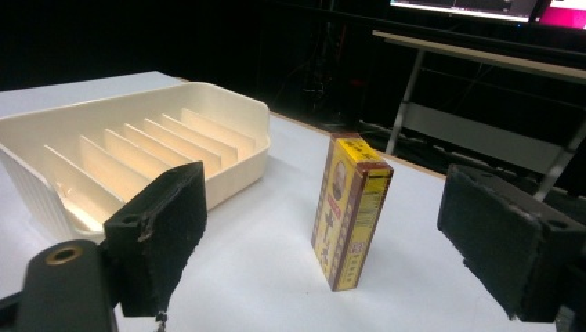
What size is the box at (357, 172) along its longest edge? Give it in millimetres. 128
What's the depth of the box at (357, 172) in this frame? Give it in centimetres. 20.4
